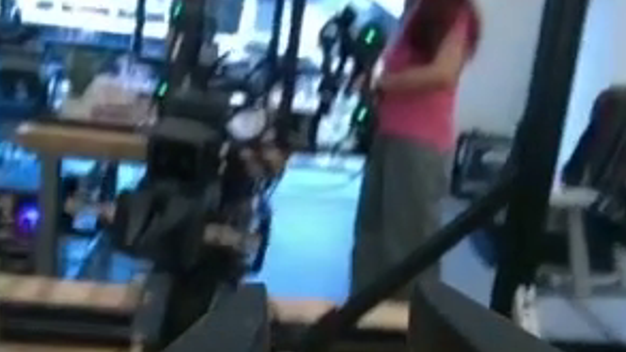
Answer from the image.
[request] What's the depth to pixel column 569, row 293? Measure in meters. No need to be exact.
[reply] 2.42
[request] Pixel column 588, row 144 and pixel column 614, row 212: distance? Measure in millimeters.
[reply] 1679
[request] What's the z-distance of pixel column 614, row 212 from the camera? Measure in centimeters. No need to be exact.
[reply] 104
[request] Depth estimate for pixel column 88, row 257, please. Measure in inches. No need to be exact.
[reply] 100
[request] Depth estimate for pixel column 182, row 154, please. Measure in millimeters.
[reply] 581
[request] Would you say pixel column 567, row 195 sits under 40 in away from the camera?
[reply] no
